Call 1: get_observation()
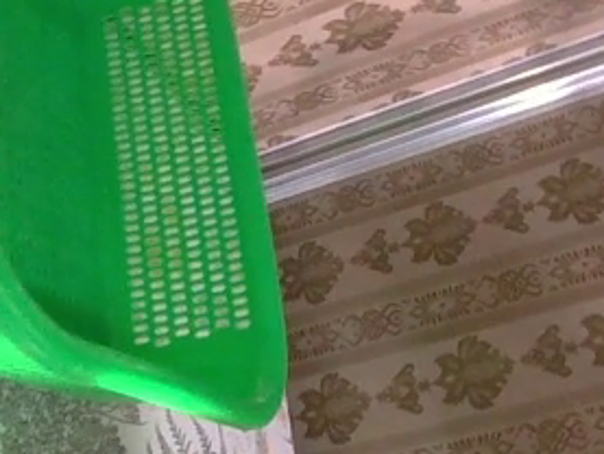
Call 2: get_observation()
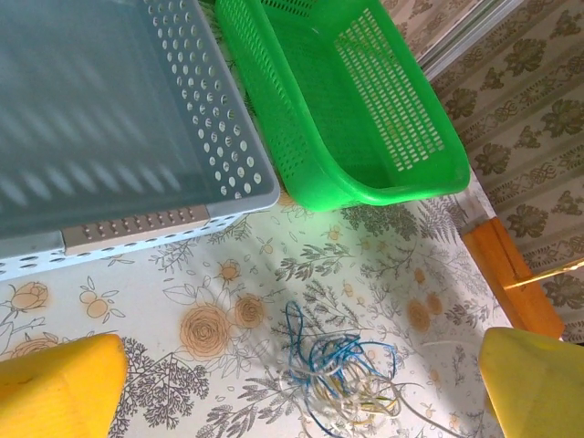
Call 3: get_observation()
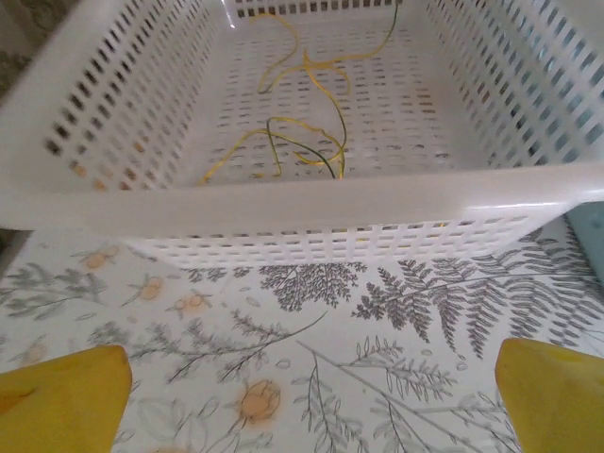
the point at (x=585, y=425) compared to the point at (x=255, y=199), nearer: point at (x=585, y=425)
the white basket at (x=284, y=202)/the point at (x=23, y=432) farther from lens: white basket at (x=284, y=202)
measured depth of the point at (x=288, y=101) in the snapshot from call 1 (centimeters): 82.7
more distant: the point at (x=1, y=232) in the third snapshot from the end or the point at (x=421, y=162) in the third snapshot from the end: point at (x=421, y=162) in the third snapshot from the end
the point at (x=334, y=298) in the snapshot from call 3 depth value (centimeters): 20.3
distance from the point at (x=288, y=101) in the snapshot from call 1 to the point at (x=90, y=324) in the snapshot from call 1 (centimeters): 40.7
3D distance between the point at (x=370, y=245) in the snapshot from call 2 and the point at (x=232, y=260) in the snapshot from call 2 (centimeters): 18.3
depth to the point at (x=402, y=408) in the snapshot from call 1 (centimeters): 77.4
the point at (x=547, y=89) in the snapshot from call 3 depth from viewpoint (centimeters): 19.3
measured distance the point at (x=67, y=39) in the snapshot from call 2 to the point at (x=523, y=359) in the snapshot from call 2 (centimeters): 39.1
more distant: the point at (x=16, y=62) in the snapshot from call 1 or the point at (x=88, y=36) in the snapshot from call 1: point at (x=88, y=36) in the snapshot from call 1
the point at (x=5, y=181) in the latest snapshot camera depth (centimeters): 12.7
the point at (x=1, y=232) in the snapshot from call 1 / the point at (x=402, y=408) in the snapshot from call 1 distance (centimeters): 45.6
